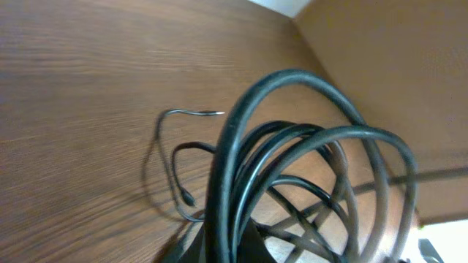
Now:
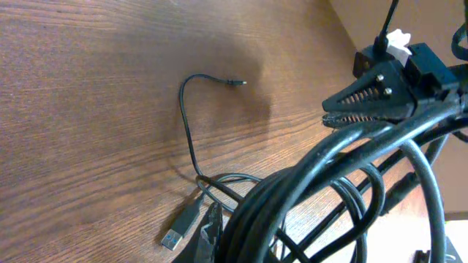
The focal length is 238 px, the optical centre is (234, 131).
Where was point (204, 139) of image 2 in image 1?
[185, 173]
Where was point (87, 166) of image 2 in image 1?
[67, 213]
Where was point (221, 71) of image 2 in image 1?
[198, 103]
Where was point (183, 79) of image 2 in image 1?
[161, 115]
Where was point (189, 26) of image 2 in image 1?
[165, 63]
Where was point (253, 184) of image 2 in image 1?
hidden
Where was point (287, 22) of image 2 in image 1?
[259, 50]
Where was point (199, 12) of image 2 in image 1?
[175, 48]
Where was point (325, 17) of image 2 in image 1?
[294, 41]
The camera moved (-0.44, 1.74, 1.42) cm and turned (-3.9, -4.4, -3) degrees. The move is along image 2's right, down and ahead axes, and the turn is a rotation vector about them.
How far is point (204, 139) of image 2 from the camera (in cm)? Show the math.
Match in image 1: (185, 173)
Lens distortion: small
Corrected for the turn = (185, 173) rotated by (3.9, 4.4, 3) degrees = (202, 154)
Disparity in y = 154 - 139 = 15 px
Pixels from centre = 154 - 131 = 23 px
Depth = (focal length * move down - pixels from centre * move ahead) / disparity = (238 * 1.74 - 23 * 1.42) / 15 = (414.12 - 32.66) / 15 = 381.46 / 15 = 25.4 cm
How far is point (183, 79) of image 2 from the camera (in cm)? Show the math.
Match in image 1: (161, 115)
Lens distortion: small
Corrected for the turn = (161, 115) rotated by (3.9, 4.4, 3) degrees = (181, 96)
Disparity in y = 96 - 79 = 17 px
Pixels from centre = 96 - 131 = -35 px
Depth = (focal length * move down - pixels from centre * move ahead) / disparity = (238 * 1.74 - (-35) * 1.42) / 17 = (414.12 - (-49.7)) / 17 = 463.82 / 17 = 27.3 cm
